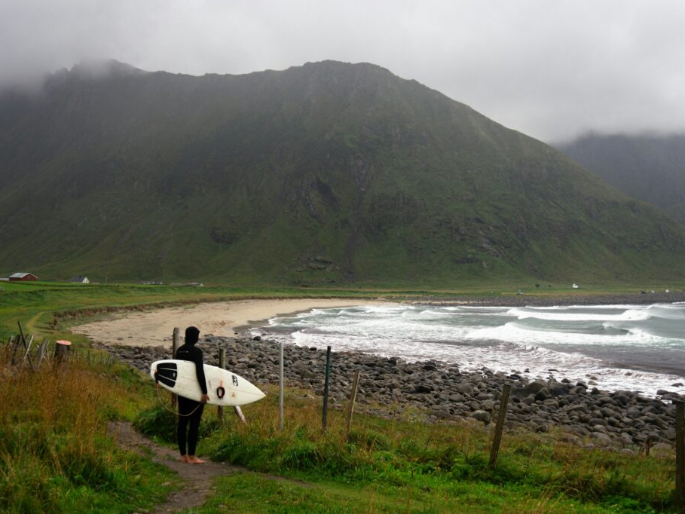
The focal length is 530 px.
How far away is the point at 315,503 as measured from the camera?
7.34 meters

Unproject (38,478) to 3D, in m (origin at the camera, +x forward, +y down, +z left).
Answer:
(6.27, 2.64, 3.63)

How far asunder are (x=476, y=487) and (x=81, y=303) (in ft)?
179

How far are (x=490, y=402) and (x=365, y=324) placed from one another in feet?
117

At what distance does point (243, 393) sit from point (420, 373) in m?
17.2

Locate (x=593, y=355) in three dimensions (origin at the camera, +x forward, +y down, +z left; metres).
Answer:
(35.60, 6.67, -16.96)

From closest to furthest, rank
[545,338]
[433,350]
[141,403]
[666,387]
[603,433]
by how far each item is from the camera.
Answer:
[141,403] → [603,433] → [666,387] → [433,350] → [545,338]

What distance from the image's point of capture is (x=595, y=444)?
48.3 feet

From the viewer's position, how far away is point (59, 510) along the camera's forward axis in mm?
6038

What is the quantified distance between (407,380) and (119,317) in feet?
117

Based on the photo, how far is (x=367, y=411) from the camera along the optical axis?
16.5 m

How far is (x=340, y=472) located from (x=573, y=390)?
18.0m

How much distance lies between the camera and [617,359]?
112 ft

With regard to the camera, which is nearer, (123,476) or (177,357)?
(123,476)

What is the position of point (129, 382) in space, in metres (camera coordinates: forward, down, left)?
(17.37, 4.15, 7.04)

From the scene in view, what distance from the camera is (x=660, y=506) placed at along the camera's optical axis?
8845 mm

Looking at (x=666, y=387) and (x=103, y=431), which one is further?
(x=666, y=387)

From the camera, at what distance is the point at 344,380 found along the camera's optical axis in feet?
79.0

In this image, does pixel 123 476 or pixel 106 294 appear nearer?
pixel 123 476

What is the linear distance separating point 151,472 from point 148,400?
7051mm

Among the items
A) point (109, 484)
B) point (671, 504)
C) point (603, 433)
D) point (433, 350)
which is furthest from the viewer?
point (433, 350)

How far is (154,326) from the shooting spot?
45.5 metres

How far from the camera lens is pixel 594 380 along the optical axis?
89.1 feet
